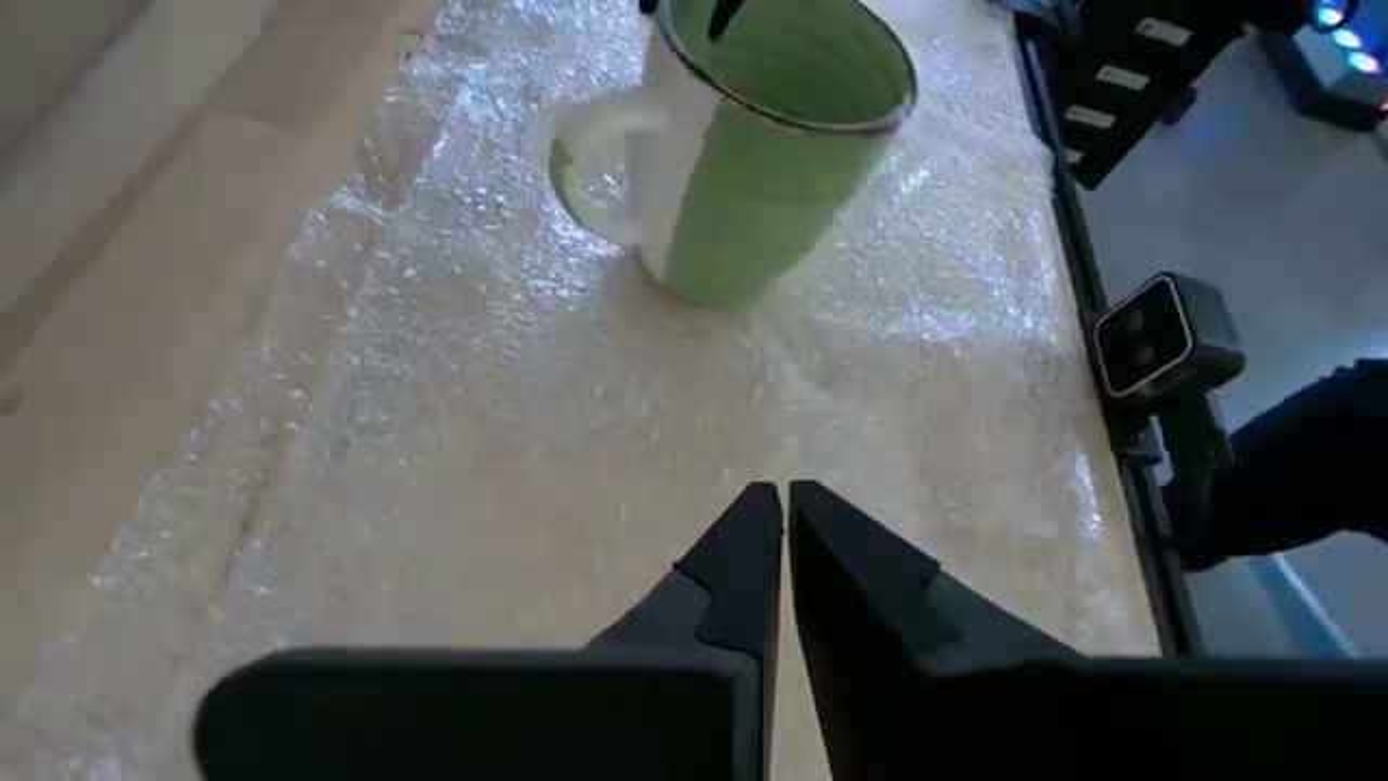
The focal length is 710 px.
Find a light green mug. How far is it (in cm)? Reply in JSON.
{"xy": [760, 139], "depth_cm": 20.0}
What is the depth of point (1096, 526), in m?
0.274
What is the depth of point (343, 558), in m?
0.211
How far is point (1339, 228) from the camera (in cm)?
160.4
